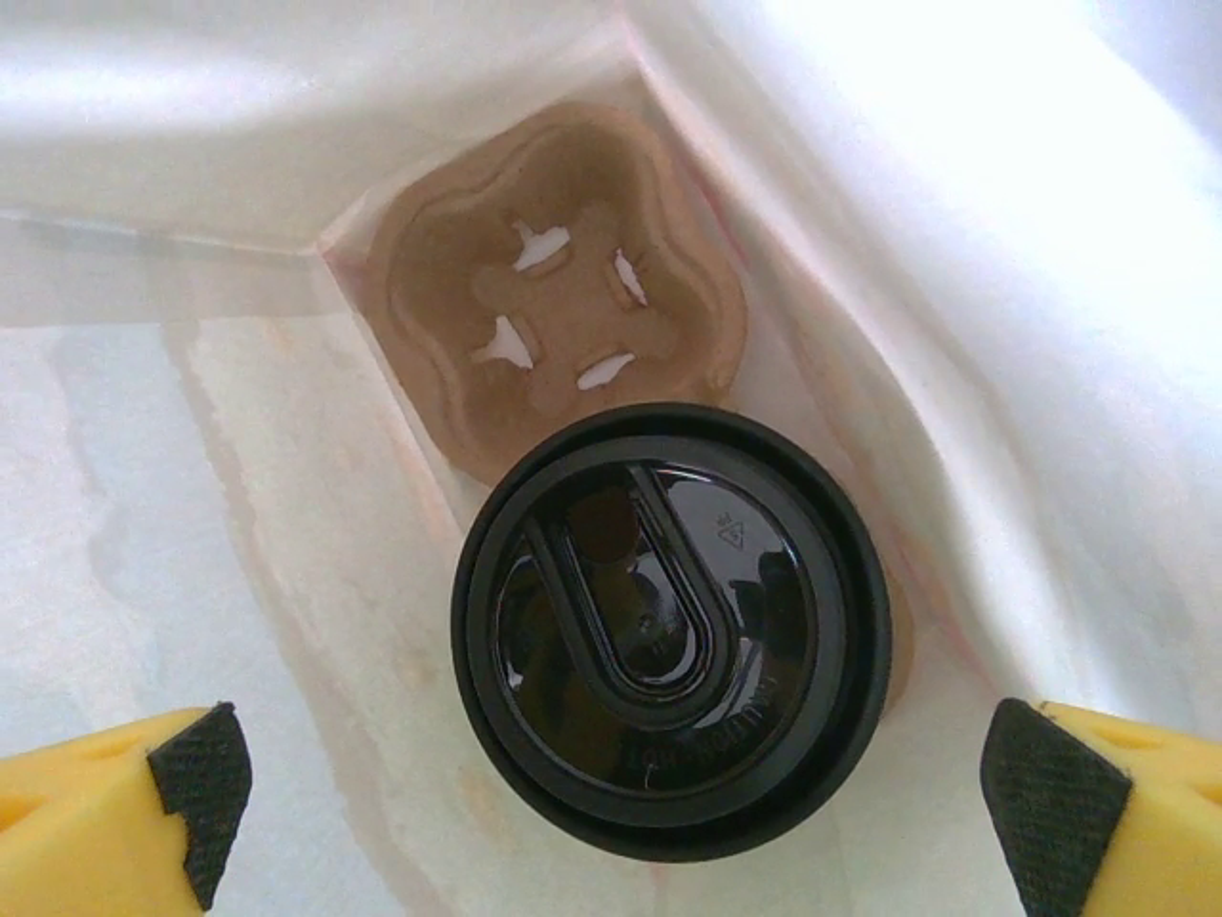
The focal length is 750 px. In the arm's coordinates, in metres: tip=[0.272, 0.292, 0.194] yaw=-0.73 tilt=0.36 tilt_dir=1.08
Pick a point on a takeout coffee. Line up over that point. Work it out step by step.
Takeout coffee: pixel (667, 631)
Where the gripper would land: (635, 625)
Offset right in the picture ≈ 0.006 m
Offset up in the picture ≈ 0.000 m
Picture right, in the arm's axes = (cos(yaw), sin(yaw)) = (cos(-0.73), sin(-0.73)) = (0.745, -0.667)
Picture up, in the arm's axes = (-sin(yaw), cos(yaw)) = (0.667, 0.745)
Move = offset right × picture right + offset up × picture up = 0.006 × (0.745, -0.667) + 0.000 × (0.667, 0.745) = (0.004, -0.004) m
Target = tip + move = (0.272, 0.292) + (0.004, -0.004) = (0.276, 0.288) m
Length of the move = √(0.004² + (-0.004)²) = 0.006 m
Lined up to begin with (within 0.02 m)? 0.006 < 0.02, so yes
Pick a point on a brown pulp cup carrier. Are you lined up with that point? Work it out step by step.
Brown pulp cup carrier: pixel (545, 287)
Where the gripper would land: (635, 625)
Offset right in the picture ≈ -0.038 m
Offset up in the picture ≈ 0.076 m
Picture right, in the arm's axes = (cos(yaw), sin(yaw)) = (cos(-0.73), sin(-0.73)) = (0.745, -0.667)
Picture up, in the arm's axes = (-sin(yaw), cos(yaw)) = (0.667, 0.745)
Move = offset right × picture right + offset up × picture up = -0.038 × (0.745, -0.667) + 0.076 × (0.667, 0.745) = (0.022, 0.082) m
Target = tip + move = (0.272, 0.292) + (0.022, 0.082) = (0.294, 0.374) m
Length of the move = √(0.022² + 0.082²) = 0.085 m
Lined up (within 0.02 m)? 0.085 ≥ 0.02, so no
